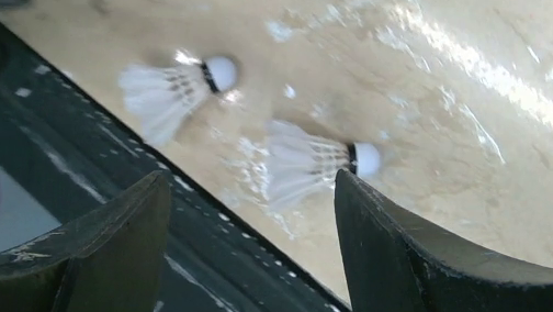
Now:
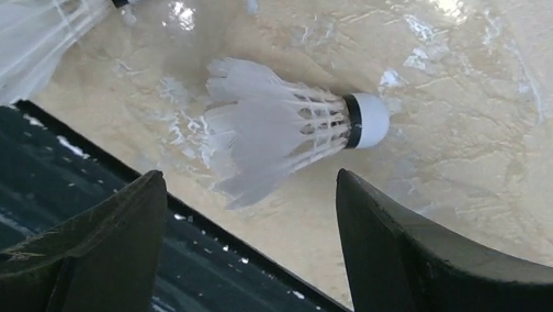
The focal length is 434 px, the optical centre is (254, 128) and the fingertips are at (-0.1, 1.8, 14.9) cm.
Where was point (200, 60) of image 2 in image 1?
[260, 126]
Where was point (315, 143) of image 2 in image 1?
[323, 169]
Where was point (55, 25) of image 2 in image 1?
[180, 101]
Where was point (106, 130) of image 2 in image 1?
[204, 172]
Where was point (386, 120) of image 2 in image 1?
[377, 158]
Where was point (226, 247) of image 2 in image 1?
[279, 262]
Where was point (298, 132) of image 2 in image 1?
[311, 160]
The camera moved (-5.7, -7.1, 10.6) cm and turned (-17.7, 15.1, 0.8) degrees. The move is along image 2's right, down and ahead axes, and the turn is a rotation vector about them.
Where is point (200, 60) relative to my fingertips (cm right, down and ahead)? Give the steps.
In image 1: (260, 126)
Lens distortion: small
With the camera's turn undone = (260, 126) rotated by (17.7, -15.1, -0.8) degrees = (139, -15)
Disparity in y = -15 - 60 = -75 px
Pixels from centre = -15 - 128 = -143 px
Depth = (focal length * move down - pixels from centre * move ahead) / disparity = (434 * (-7.1) - (-143) * 10.6) / (-75) = (-3081.4 - (-1515.8)) / (-75) = -1565.6 / (-75) = 20.9 cm
Right of the camera = (x - centre x) * depth / focal length = (200 - 254) * 20.9 / 434 = -2.6 cm
Down from the camera = (y - centre y) * depth / focal length = (60 - 128) * 20.9 / 434 = -3.3 cm
Offset = (right, down, depth) - fingertips = (-2.6, -3.3, 20.9) - (-0.1, 1.8, 14.9) = (-2.5, -5.1, 6.0) cm
Would closing now pinch that exact spot? no
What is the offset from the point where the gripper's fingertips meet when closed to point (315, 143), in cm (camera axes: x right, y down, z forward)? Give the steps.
In image 1: (323, 169)
Lens distortion: small
With the camera's turn undone = (323, 169) rotated by (17.7, -15.1, -0.8) degrees = (207, 33)
Disparity in y = 33 - 143 = -110 px
Pixels from centre = 33 - 128 = -95 px
Depth = (focal length * move down - pixels from centre * move ahead) / disparity = (434 * (-7.1) - (-95) * 10.6) / (-110) = (-3081.4 - (-1007)) / (-110) = -2074.4 / (-110) = 18.9 cm
Right of the camera = (x - centre x) * depth / focal length = (315 - 254) * 18.9 / 434 = 2.7 cm
Down from the camera = (y - centre y) * depth / focal length = (143 - 128) * 18.9 / 434 = 0.7 cm
Offset = (right, down, depth) - fingertips = (2.7, 0.7, 18.9) - (-0.1, 1.8, 14.9) = (2.8, -1.1, 4.0) cm
Would closing now pinch that exact spot? no
